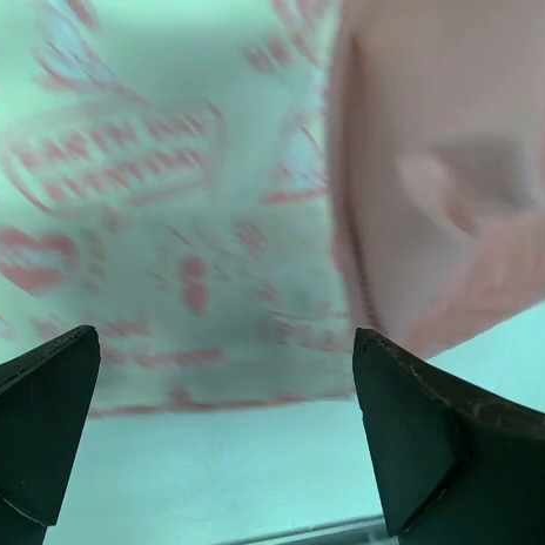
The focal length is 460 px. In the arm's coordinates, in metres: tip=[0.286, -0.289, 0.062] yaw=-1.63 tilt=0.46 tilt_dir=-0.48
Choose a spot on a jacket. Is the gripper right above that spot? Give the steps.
Jacket: at (132, 176)
Where the gripper would land: (205, 275)
Error right in the image ≈ -0.026 m
Error up in the image ≈ 0.043 m
Image right, in the arm's axes = (cos(yaw), sin(yaw)) = (cos(-1.63), sin(-1.63)) = (-0.059, -0.998)
Image up, in the arm's axes = (-sin(yaw), cos(yaw)) = (0.998, -0.059)
Move = error right · image right + error up · image up = -0.026 · (-0.059, -0.998) + 0.043 · (0.998, -0.059) = (0.044, 0.023) m
New position = tip + move = (0.286, -0.289) + (0.044, 0.023) = (0.330, -0.266) m
Distance to move = √(0.044² + 0.023²) = 0.050 m
Lined up (within 0.02 m)? 0.050 ≥ 0.02, so no
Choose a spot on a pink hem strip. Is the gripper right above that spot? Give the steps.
Pink hem strip: at (192, 402)
Where the gripper would land: (205, 275)
Error right in the image ≈ -0.010 m
Error up in the image ≈ -0.069 m
Image right, in the arm's axes = (cos(yaw), sin(yaw)) = (cos(-1.63), sin(-1.63)) = (-0.059, -0.998)
Image up, in the arm's axes = (-sin(yaw), cos(yaw)) = (0.998, -0.059)
Move = error right · image right + error up · image up = -0.010 · (-0.059, -0.998) + (-0.069) · (0.998, -0.059) = (-0.068, 0.014) m
New position = tip + move = (0.286, -0.289) + (-0.068, 0.014) = (0.218, -0.275) m
Distance to move = √((-0.068)² + 0.014²) = 0.069 m
Lined up (within 0.02 m)? 0.069 ≥ 0.02, so no
